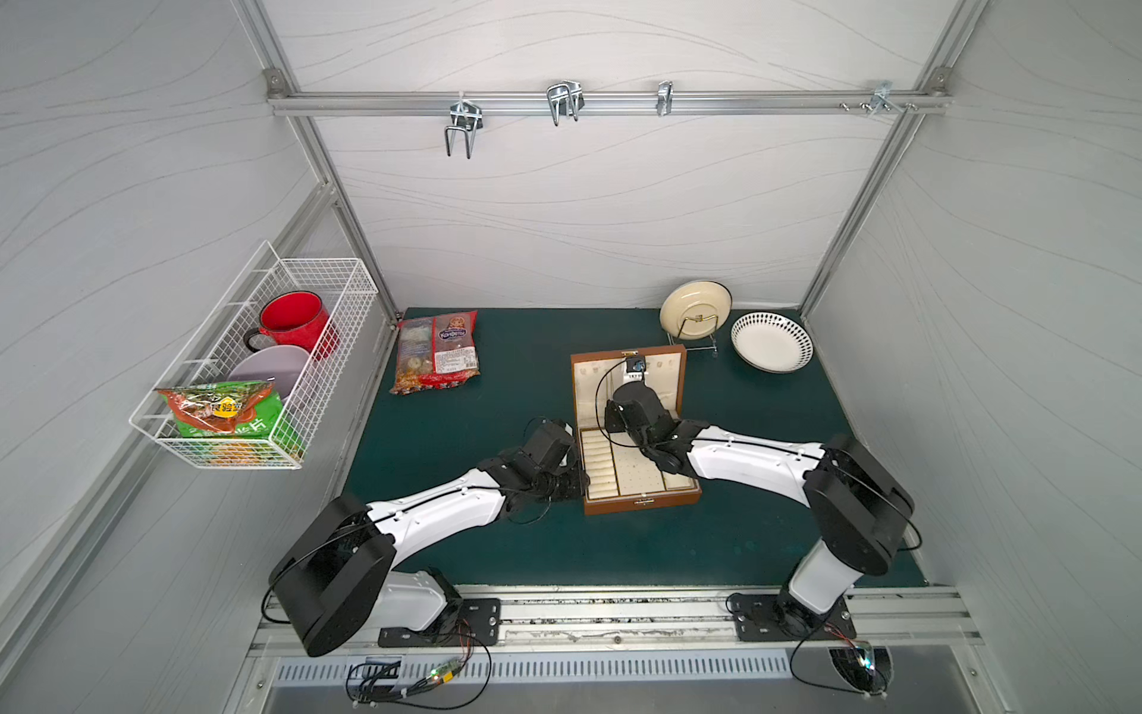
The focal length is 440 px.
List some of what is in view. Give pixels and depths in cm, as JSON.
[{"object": "metal hook", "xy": [565, 99], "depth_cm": 78.4}, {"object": "cream plate on stand", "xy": [700, 310], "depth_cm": 103.7}, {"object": "white bowl dotted rim", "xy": [770, 341], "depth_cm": 115.7}, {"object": "small metal hook", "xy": [664, 99], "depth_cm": 80.2}, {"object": "electronics board with wires", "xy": [367, 683], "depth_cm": 69.5}, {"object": "metal bracket hook", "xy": [881, 98], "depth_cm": 78.0}]
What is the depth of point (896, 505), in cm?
48.2
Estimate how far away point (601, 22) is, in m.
0.743
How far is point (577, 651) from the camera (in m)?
0.728
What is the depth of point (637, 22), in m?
0.750
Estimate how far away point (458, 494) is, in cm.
55.0
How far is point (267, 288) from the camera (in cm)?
73.2
